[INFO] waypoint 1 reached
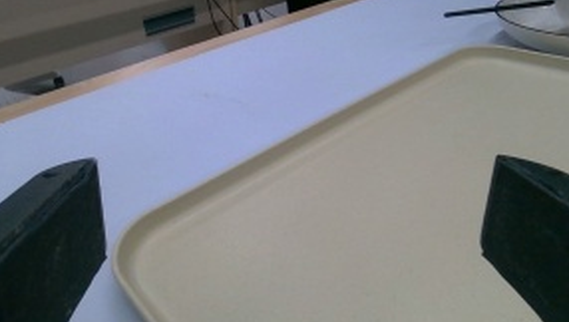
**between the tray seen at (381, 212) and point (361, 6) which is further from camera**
Looks like point (361, 6).

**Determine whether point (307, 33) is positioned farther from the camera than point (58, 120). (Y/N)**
Y.

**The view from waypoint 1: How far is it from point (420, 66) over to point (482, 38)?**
Roughly 10.3 centimeters.

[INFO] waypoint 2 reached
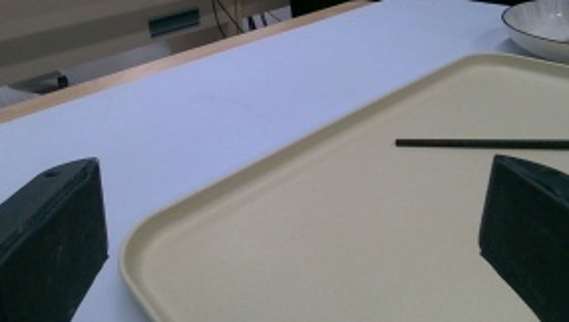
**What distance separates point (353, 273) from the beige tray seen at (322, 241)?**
It comes to 2.4 centimeters.

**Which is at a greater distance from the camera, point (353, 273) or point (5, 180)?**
That would be point (5, 180).

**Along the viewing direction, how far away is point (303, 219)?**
The camera is 23.6 centimeters from point (303, 219).

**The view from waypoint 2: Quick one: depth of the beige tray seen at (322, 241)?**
Close to 22.2 centimeters.

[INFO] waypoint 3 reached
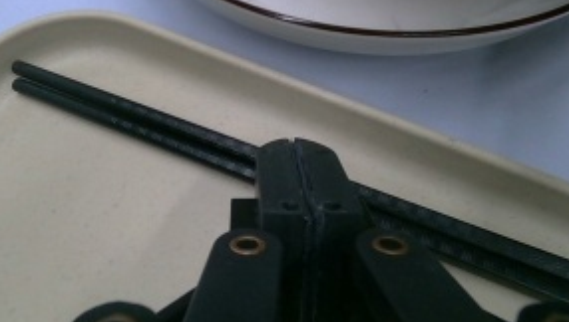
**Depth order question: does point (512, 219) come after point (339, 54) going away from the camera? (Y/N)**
N.

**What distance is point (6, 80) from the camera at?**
About 12.2 centimeters from the camera.

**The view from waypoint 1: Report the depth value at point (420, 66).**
That's 40.7 centimeters.

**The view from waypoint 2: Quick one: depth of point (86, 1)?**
It's 127.7 centimeters away.

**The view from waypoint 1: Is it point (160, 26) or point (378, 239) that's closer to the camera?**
Point (378, 239).

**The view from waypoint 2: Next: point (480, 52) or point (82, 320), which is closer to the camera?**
I'd say point (82, 320).

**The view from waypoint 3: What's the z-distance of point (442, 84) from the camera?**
Looks like 13.5 centimeters.

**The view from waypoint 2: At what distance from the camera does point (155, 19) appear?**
It's 143.7 centimeters away.

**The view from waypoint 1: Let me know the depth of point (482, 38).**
Around 46.0 centimeters.

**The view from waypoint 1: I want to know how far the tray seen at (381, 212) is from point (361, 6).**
That's roughly 43.6 centimeters.

